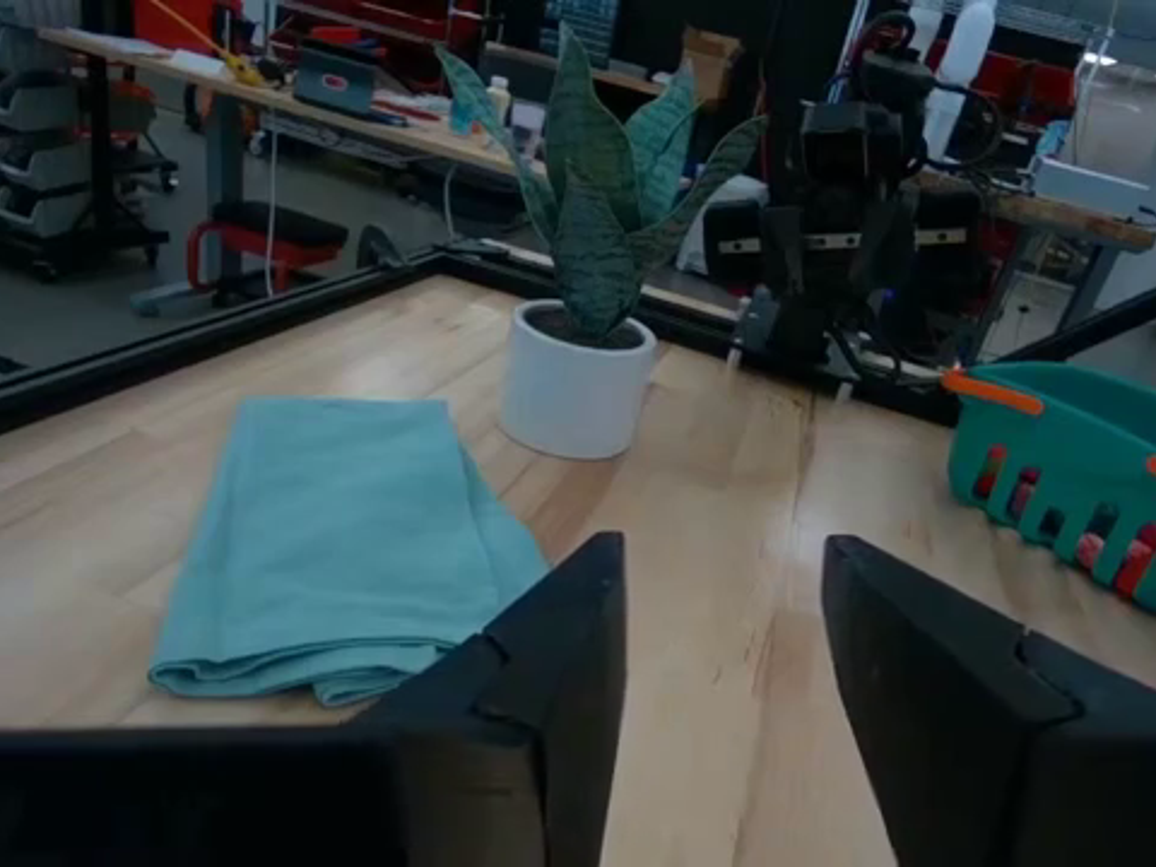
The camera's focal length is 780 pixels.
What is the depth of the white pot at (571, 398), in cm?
49.0
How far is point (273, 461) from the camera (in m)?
0.39
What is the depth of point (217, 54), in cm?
256.9
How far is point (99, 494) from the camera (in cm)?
35.5
